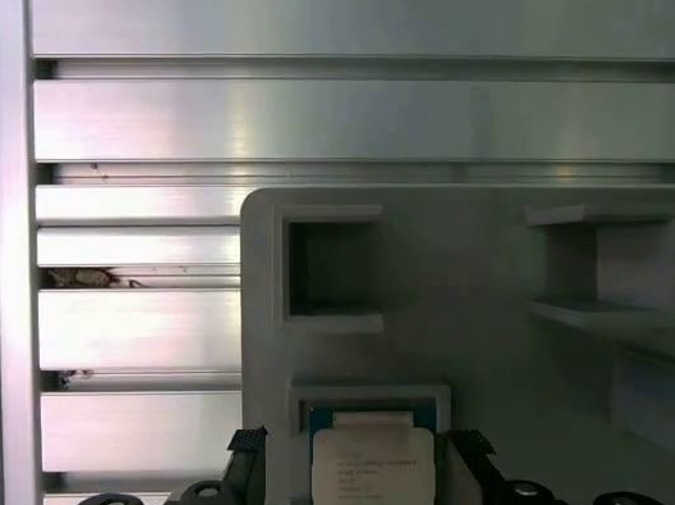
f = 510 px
(1) Can you tell how far pixel (41, 421) is from the camera? In millimeters, please.
Solution: 191 mm
(2) Please compute the straight-line distance between pixel (41, 421) and pixel (341, 385). In millimeters, please.
Solution: 117 mm
(3) Where along the depth axis is pixel (589, 341), counting from the camera? In millimeters, please.
Solution: 194 mm
(4) What's the camera depth reading for pixel (341, 385)? In millimeters, please.
Solution: 183 mm
(5) Estimate the real-world distance between pixel (331, 298) and pixel (350, 281). In millimeters, please.
Solution: 9 mm
(6) Please tell me the depth of pixel (366, 350) as seen from the camera. In millimeters, please.
Solution: 189 mm
(7) Can you measure pixel (610, 417) to pixel (589, 341)? In millimeters, please.
Solution: 31 mm
